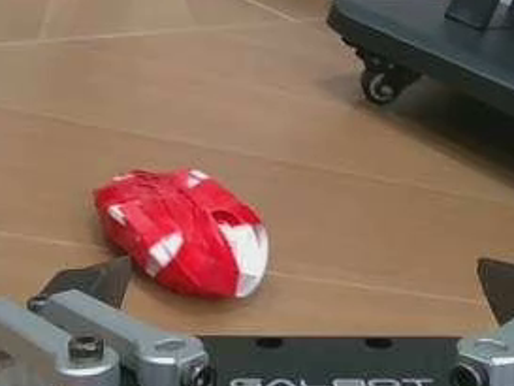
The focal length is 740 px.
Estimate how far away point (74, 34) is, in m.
0.625
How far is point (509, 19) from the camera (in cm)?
83.5
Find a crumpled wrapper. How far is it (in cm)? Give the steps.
Position in the image: (181, 232)
Edge pixels: (116, 177), (256, 286)
Apparent span = sqrt((256 - 116)^2 + (286 - 177)^2) = 177 px
True span ≈ 8.4 cm
Distance from the camera = focal length * true span / apparent span = 740 * 8.4 / 177 = 35.1 cm
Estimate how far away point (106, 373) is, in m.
0.120
